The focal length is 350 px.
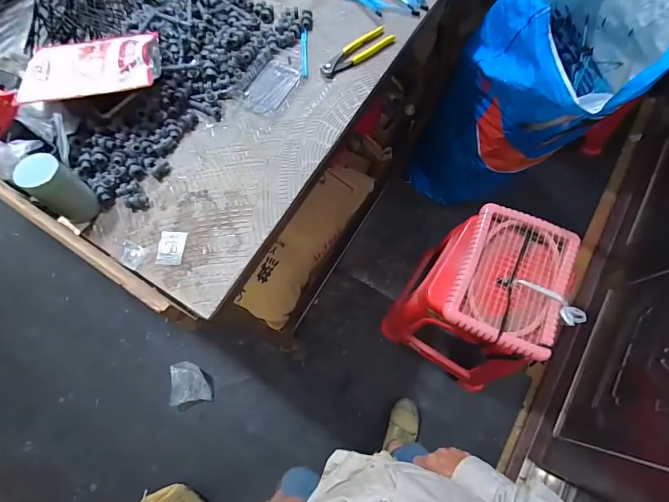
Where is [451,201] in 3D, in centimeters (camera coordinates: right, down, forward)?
(44.0, -18.4, 129.8)

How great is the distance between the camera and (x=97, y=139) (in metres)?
0.620

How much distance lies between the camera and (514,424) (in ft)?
3.592

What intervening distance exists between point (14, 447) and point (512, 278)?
165.4 cm

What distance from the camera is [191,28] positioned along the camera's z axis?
686mm

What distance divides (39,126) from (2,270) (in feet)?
3.884

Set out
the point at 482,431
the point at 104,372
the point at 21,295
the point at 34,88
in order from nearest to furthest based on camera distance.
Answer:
1. the point at 34,88
2. the point at 482,431
3. the point at 104,372
4. the point at 21,295

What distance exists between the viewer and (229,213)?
1.976 feet

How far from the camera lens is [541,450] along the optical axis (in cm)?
105.0

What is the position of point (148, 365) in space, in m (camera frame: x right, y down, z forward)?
(-0.671, 0.412, 1.247)

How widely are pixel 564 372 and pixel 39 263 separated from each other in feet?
6.393

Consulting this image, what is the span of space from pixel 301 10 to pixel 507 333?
82.6 centimetres

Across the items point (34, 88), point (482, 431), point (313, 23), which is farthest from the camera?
point (482, 431)

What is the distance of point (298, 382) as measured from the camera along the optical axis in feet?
3.823

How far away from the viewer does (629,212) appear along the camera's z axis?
1183 millimetres

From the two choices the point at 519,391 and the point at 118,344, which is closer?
the point at 519,391

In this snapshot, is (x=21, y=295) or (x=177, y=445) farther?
(x=21, y=295)

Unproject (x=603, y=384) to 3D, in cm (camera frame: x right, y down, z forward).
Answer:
(70.5, 34.9, 90.7)

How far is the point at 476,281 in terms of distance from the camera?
80.4 cm

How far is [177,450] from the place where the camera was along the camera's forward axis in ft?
3.730

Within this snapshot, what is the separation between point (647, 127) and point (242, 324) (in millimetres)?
1699

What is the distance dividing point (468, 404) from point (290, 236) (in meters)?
0.789

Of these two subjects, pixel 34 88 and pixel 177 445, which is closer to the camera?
pixel 34 88
